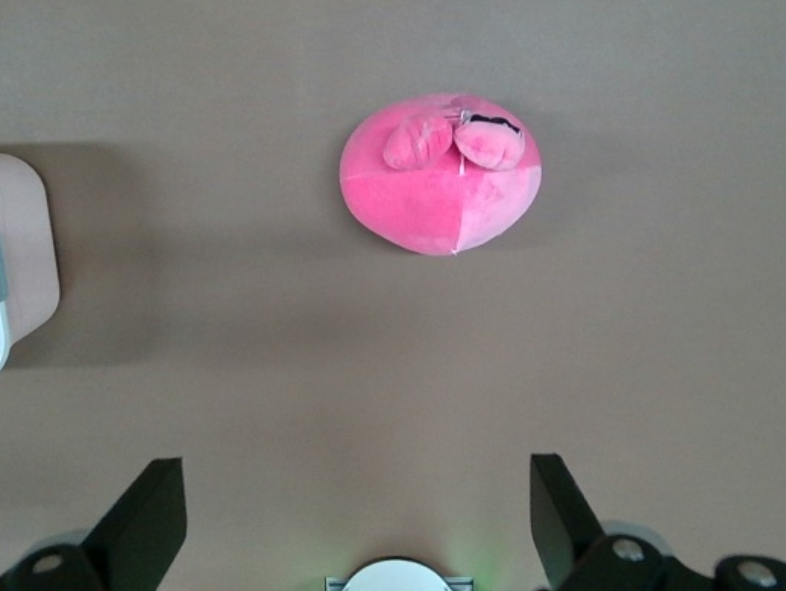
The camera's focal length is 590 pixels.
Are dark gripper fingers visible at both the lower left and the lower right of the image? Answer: Yes, both are visible.
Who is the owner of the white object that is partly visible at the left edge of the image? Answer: The photo does not show its owner.
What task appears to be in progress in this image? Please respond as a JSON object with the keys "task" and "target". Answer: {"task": "possibly approaching an object to grasp it", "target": "pink plush toy"}
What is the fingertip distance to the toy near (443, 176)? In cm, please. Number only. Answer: 34
